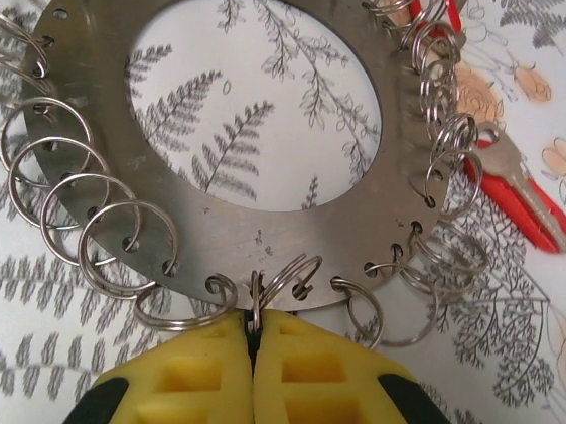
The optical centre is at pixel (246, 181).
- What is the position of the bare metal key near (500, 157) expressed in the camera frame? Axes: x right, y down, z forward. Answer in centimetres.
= 9.3, -0.9, 14.3
